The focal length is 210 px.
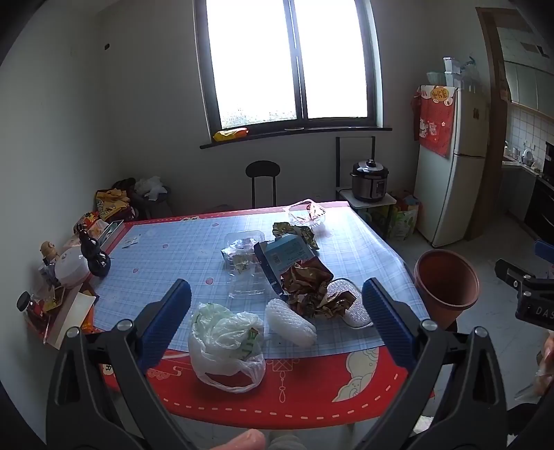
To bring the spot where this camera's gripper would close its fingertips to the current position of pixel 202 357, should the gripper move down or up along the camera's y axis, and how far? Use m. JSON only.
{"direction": "down", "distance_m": 0.224}

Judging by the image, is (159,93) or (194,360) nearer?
(194,360)

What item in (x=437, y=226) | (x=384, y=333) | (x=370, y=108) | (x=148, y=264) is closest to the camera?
(x=384, y=333)

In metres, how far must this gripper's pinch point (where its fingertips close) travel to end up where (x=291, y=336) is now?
0.314

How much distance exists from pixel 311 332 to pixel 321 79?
1.790 meters

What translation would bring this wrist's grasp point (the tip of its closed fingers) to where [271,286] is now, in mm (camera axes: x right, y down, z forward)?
(-15, 124, 383)

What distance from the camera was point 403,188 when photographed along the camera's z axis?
187.1 cm

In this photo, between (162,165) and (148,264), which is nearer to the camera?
(148,264)

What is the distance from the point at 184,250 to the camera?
73.1 cm

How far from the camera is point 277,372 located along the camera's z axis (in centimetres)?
34.7

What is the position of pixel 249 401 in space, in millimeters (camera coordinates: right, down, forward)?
(-52, 338, 295)

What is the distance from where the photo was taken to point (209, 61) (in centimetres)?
121.8

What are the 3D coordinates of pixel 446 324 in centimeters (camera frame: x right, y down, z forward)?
(54.6, 33.0, 46.5)

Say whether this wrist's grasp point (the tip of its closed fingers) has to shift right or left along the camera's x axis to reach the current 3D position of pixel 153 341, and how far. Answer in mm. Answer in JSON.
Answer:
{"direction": "left", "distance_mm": 52}

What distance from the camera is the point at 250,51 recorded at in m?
1.250

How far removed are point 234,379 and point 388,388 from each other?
0.303 meters

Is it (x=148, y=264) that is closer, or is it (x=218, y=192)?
(x=148, y=264)

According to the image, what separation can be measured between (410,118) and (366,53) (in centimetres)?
72.0

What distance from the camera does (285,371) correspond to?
34.8cm

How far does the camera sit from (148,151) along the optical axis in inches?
55.35

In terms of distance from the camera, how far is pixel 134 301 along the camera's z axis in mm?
521

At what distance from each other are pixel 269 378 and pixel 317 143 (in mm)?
1593

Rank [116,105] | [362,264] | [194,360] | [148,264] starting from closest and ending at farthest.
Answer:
[194,360], [362,264], [148,264], [116,105]

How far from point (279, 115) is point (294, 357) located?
1.658m

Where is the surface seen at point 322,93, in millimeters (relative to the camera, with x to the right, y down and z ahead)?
(379, -1067, 1520)

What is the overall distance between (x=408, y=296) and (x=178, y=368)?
55.2cm

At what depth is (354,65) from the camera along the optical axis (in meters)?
1.404
